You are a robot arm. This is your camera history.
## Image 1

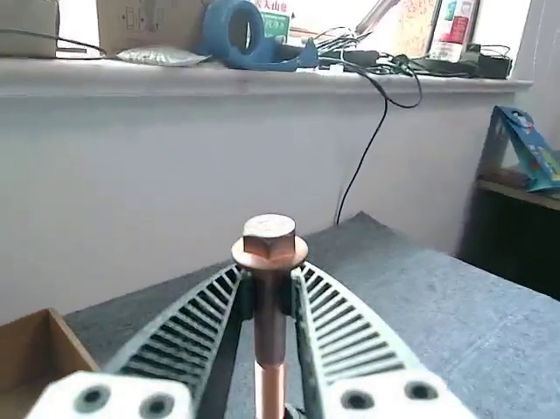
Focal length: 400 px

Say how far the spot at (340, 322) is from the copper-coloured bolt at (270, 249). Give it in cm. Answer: 2.9cm
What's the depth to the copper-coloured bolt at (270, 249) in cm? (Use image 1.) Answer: 11.3cm
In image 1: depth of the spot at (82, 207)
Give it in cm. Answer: 40.6cm
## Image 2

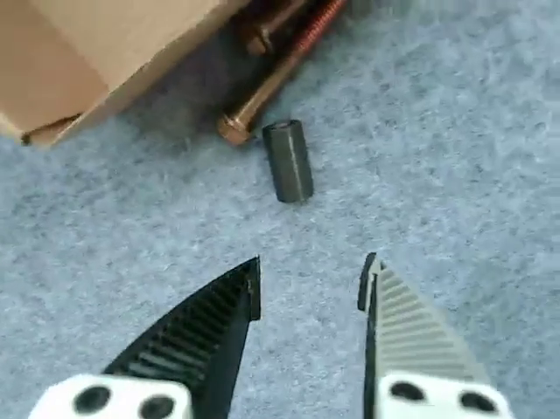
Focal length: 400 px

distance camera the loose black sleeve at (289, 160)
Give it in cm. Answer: 16.4cm
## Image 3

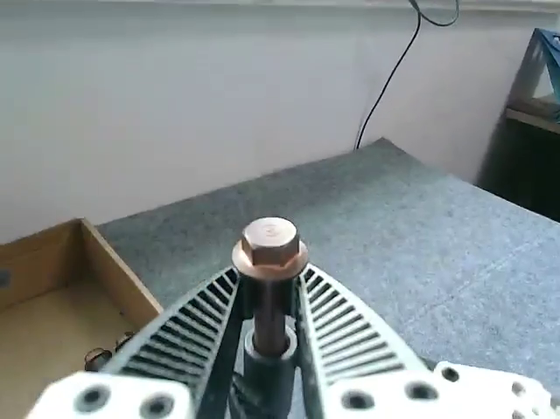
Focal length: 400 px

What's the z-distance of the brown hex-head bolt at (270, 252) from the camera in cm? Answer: 10.4cm
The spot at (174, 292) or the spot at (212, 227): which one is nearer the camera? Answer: the spot at (174, 292)
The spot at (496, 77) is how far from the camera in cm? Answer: 74.8cm
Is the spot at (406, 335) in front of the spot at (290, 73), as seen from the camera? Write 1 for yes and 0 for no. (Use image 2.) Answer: 1
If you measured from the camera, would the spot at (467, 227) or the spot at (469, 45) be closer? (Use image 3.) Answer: the spot at (467, 227)
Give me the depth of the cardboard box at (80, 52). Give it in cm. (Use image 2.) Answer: 15.8cm
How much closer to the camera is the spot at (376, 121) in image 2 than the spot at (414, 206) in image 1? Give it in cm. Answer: 73.9cm
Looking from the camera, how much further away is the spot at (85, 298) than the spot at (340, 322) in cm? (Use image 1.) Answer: 34.5cm
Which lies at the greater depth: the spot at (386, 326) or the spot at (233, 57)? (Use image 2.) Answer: the spot at (233, 57)
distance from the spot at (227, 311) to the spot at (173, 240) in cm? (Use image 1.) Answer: 41.0cm
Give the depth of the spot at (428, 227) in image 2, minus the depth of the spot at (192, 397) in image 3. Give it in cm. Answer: 11.4cm
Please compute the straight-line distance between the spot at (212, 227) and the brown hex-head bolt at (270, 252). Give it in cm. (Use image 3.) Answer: 28.7cm
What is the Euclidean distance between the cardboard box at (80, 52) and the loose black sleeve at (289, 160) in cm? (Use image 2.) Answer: 9.4cm
